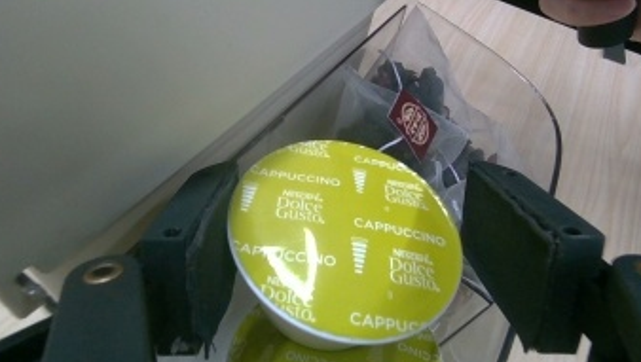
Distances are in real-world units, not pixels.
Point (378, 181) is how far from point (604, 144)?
30.2 centimetres
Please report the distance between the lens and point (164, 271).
6.5 centimetres
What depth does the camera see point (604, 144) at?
31.3 centimetres
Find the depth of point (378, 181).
9.1 centimetres
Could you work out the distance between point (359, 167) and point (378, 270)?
2.6 centimetres
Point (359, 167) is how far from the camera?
9.3 centimetres
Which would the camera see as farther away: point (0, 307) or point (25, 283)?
Point (0, 307)
